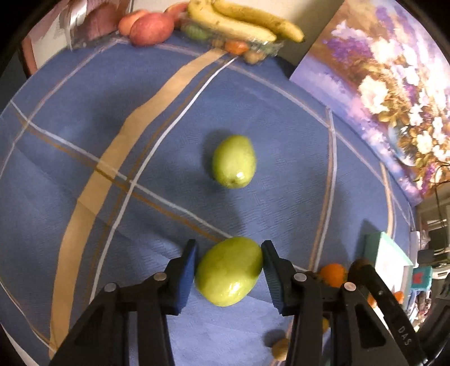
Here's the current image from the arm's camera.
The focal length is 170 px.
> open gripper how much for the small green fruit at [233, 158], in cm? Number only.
3.6
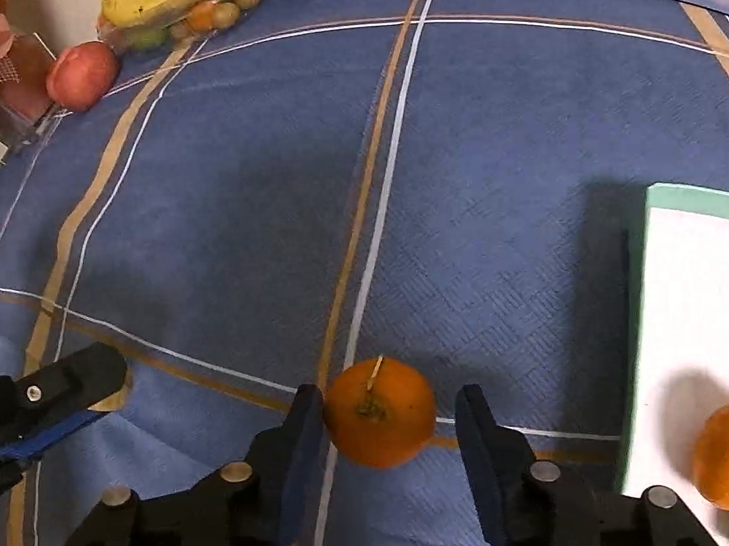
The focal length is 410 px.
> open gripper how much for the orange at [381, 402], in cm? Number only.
3.5
